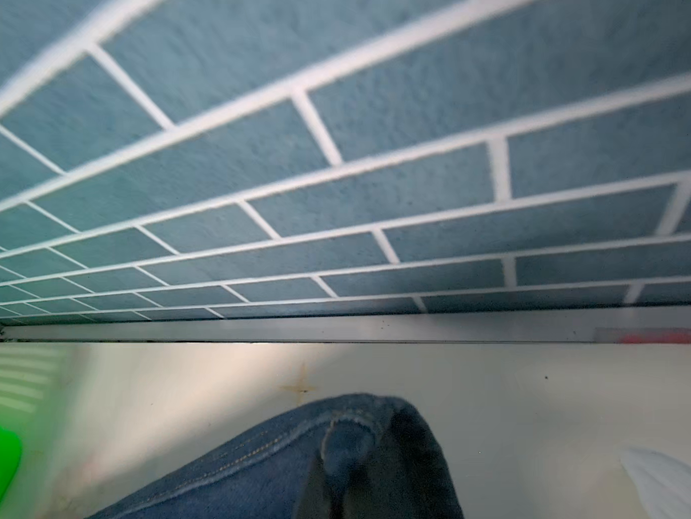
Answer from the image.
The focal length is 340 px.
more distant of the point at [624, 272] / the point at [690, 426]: The point at [624, 272]
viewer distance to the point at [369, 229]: 18.9 cm
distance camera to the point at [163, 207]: 19.9 cm
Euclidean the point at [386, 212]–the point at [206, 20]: 10.5 cm
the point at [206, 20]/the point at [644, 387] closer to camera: The point at [206, 20]
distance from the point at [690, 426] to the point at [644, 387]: 2.1 cm
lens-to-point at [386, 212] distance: 17.5 cm
